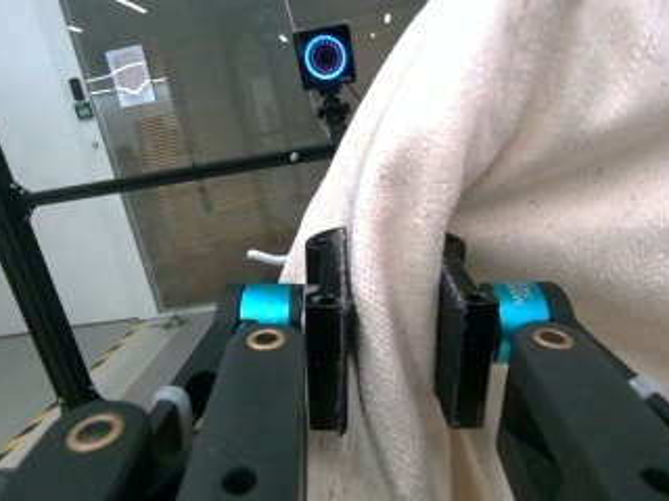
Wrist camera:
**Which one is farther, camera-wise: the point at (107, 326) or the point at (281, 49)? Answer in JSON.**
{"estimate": "point at (107, 326)"}

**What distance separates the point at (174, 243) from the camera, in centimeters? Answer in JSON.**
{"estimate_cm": 272}

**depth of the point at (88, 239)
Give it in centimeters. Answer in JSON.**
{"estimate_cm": 273}

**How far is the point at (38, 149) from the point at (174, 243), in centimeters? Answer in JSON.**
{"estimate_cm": 90}

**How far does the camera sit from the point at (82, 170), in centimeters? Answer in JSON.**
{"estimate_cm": 255}

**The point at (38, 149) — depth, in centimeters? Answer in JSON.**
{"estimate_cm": 253}

